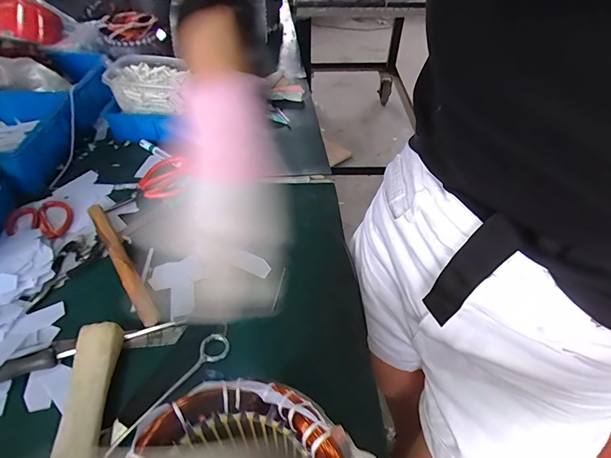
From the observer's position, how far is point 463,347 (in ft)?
1.275

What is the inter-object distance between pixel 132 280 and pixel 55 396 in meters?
0.152

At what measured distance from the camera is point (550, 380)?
35.8 cm

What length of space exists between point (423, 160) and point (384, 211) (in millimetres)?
84

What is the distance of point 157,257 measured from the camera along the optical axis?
55.2cm

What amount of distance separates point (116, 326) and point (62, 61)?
569 millimetres

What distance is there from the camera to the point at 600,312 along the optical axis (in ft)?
0.956

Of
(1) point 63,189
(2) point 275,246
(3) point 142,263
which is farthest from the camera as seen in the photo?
(1) point 63,189

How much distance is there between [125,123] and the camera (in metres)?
0.686

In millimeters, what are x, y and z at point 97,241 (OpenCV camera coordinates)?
(-296, 18, 554)

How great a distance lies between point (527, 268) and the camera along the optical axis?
0.296m

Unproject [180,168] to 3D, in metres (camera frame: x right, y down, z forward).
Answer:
(-0.213, -0.103, 0.666)

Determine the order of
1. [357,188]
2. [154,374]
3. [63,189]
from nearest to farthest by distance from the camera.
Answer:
[154,374], [63,189], [357,188]

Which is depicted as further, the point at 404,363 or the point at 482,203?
the point at 404,363

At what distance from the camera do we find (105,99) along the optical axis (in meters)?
0.730

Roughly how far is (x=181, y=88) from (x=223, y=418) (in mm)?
601

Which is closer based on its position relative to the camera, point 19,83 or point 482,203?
point 482,203

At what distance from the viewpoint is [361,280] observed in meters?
0.535

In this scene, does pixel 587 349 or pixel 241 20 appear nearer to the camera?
pixel 241 20

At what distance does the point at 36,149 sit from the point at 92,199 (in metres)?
0.143

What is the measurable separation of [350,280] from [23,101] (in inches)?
24.96

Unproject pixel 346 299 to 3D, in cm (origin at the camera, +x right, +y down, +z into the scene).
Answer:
(5.8, 9.9, 54.7)

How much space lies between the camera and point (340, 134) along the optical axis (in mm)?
2068
